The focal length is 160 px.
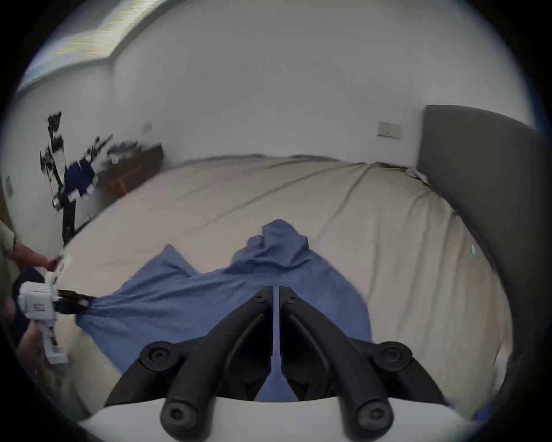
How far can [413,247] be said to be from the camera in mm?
328

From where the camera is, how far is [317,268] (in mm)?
315

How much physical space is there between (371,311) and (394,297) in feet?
0.200

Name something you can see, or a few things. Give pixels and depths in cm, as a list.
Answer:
- shirt (208, 292): 28.8 cm

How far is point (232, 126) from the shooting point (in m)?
1.079

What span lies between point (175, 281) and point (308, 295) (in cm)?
28.6

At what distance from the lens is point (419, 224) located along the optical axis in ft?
1.288

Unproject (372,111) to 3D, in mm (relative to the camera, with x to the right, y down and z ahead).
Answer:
(609, -693, 764)

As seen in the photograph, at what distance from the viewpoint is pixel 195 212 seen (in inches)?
21.20

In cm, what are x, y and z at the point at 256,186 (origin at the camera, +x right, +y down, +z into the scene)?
(-8.0, -14.8, 67.6)

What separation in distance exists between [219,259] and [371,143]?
110.9 centimetres

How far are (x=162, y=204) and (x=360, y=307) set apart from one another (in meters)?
0.807

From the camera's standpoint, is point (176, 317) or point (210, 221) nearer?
point (176, 317)

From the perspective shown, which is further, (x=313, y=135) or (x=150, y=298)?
(x=313, y=135)

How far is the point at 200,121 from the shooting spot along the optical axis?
1.094 metres

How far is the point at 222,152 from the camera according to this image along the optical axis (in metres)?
1.230

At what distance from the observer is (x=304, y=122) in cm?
94.6

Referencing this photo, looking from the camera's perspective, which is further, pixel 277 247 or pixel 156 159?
pixel 156 159
